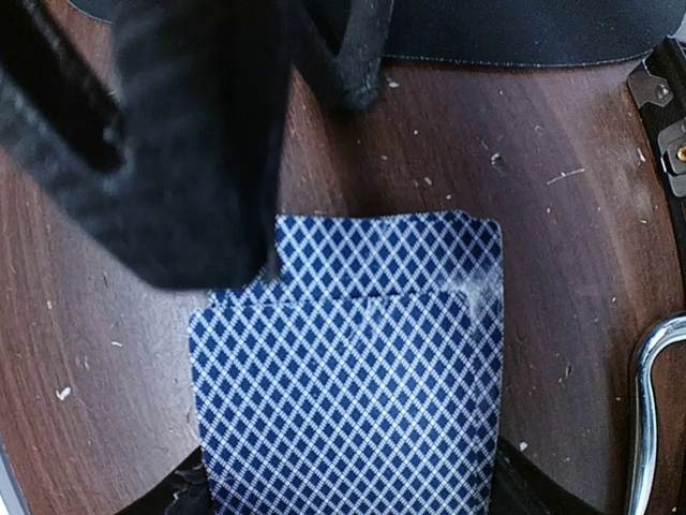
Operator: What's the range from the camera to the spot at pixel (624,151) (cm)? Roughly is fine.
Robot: 11
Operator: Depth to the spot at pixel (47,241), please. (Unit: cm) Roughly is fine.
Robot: 10
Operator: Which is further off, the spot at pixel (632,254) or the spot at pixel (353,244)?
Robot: spot at pixel (632,254)
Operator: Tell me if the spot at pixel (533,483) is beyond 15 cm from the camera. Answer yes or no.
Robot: no
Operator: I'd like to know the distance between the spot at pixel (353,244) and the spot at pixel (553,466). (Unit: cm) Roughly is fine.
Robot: 10
